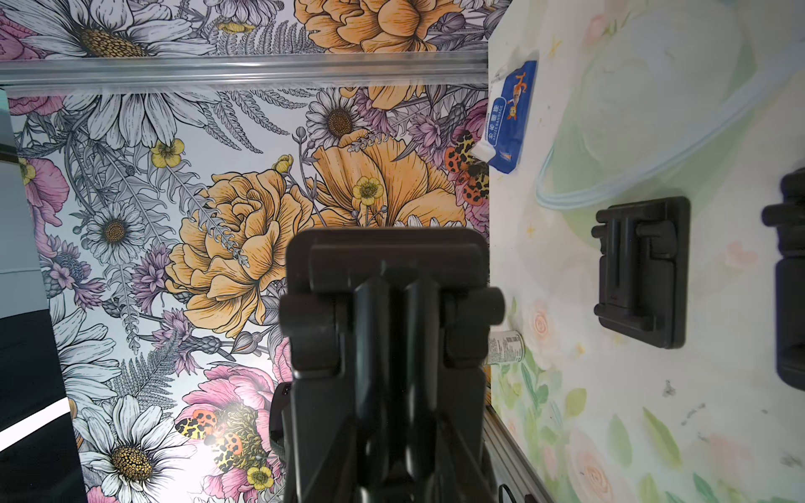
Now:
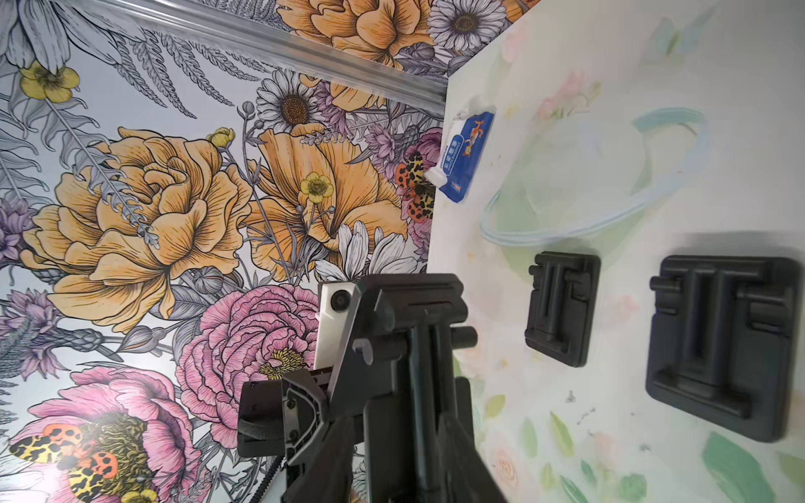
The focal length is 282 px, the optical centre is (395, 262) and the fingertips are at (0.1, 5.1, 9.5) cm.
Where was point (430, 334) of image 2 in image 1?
[393, 294]
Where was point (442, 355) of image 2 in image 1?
[416, 323]
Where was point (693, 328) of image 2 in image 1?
out of view
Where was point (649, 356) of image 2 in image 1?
[777, 324]
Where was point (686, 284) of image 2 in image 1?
out of view
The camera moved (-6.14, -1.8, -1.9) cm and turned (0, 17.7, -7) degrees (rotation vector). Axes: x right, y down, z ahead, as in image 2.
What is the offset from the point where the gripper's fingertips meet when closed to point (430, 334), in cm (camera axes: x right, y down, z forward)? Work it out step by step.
Match in image 1: (393, 294)
Lens distortion: small
With the camera's turn undone = (393, 294) rotated by (0, -17.7, 7) degrees = (299, 290)
Disparity in x = 299 - 430 = -131 px
Pixels from centre = 299 - 395 = -96 px
Depth = (focal length * move right - pixels from centre * move ahead) / disparity = (282 * (-6.14) - (-96) * (-1.9)) / (-131) = (-1731.48 - 182.4) / (-131) = -1913.88 / (-131) = 14.6 cm
Right of the camera: about 1.8 cm
Down from the camera: about 3.5 cm
From the fingertips = (right, down, depth) - fingertips = (1.8, 3.5, 14.6) - (0.1, 5.1, 9.5) = (1.7, -1.6, 5.1) cm
Between the fingers? no
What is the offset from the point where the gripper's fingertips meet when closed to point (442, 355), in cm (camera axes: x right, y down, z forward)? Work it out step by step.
Match in image 1: (416, 323)
Lens distortion: small
With the camera's turn undone = (416, 323) rotated by (0, -17.7, 7) degrees = (320, 322)
Disparity in x = 320 - 442 = -122 px
Pixels from centre = 320 - 395 = -75 px
Depth = (focal length * move right - pixels from centre * move ahead) / disparity = (282 * (-6.14) - (-75) * (-1.9)) / (-122) = (-1731.48 - 142.5) / (-122) = -1873.98 / (-122) = 15.4 cm
Right of the camera: about 2.5 cm
Down from the camera: about 4.7 cm
From the fingertips = (right, down, depth) - fingertips = (2.5, 4.7, 15.4) - (0.1, 5.1, 9.5) = (2.4, -0.4, 5.9) cm
Between the fingers? no
